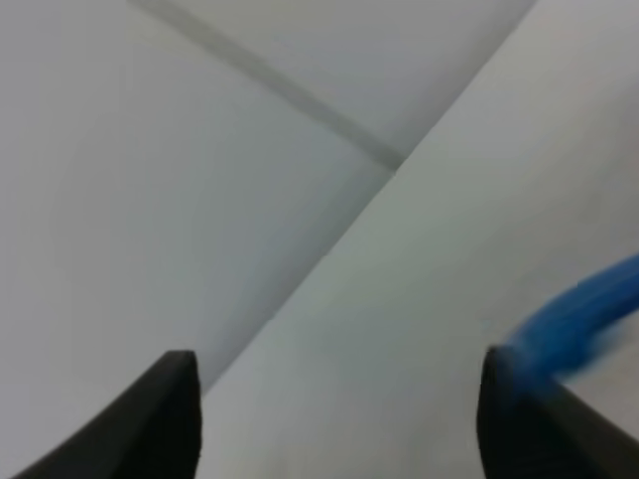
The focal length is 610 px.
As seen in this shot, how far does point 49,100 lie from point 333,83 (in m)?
0.151

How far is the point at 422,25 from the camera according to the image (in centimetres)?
34.5

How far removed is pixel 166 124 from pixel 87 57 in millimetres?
51

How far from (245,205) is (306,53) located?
0.099 m

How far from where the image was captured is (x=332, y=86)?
35.3 cm

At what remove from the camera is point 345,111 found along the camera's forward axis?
363 millimetres

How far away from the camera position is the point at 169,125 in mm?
341

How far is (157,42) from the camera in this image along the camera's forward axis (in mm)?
317

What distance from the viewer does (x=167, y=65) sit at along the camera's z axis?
1.065 feet

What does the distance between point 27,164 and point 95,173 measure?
34 mm

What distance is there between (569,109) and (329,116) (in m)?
0.133

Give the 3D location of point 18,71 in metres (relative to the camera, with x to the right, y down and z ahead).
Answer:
(-0.149, -0.083, 0.307)

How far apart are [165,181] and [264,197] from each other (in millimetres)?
60

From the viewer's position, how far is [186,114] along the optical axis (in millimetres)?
340

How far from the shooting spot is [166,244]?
37.8cm

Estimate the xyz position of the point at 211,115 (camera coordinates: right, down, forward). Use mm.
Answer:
(-61, -70, 344)

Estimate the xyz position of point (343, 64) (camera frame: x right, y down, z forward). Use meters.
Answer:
(0.013, -0.099, 0.347)

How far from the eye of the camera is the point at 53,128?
0.325 meters
